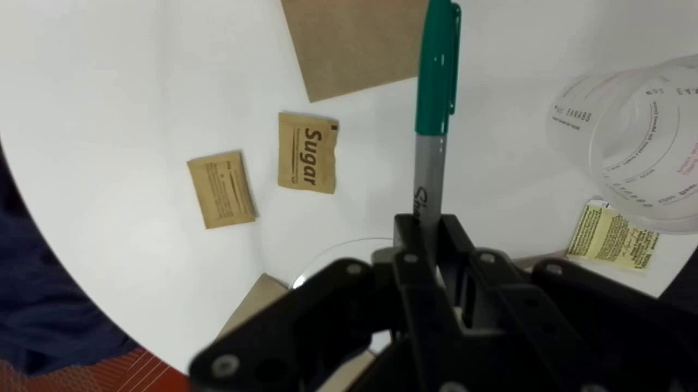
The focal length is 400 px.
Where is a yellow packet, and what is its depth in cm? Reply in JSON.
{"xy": [611, 234], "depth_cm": 32.4}
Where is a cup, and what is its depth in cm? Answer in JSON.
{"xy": [649, 147], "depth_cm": 28.5}
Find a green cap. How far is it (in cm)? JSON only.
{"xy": [435, 81], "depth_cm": 14.6}
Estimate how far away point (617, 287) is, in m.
0.112
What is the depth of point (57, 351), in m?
0.690
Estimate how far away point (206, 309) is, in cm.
38.5
